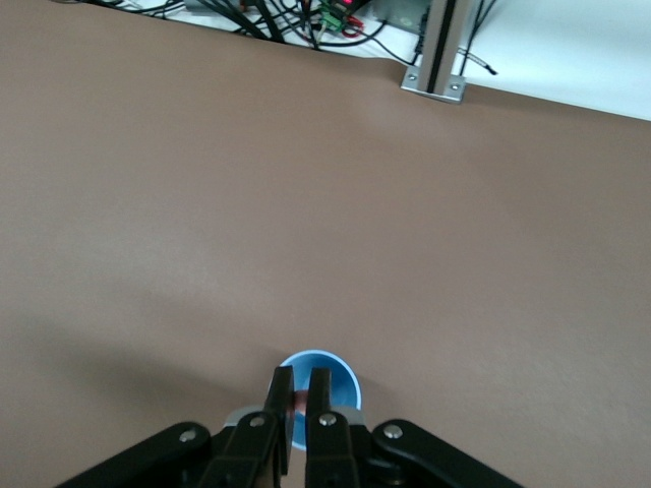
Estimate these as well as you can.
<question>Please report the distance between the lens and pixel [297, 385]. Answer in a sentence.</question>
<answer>From where the picture was taken, pixel [297, 385] is about 0.333 meters away.</answer>
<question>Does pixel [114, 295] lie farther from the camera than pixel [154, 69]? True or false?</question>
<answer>False.</answer>
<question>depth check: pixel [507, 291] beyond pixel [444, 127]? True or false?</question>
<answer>False.</answer>
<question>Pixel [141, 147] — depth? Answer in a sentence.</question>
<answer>The estimated depth of pixel [141, 147] from the camera is 0.528 meters.</answer>
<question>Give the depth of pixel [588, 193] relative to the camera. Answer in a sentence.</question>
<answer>In camera coordinates, pixel [588, 193] has a depth of 0.464 meters.</answer>
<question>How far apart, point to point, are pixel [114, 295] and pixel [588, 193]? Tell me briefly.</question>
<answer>Straight-line distance, pixel [114, 295] to pixel [588, 193]: 0.574 meters.</answer>
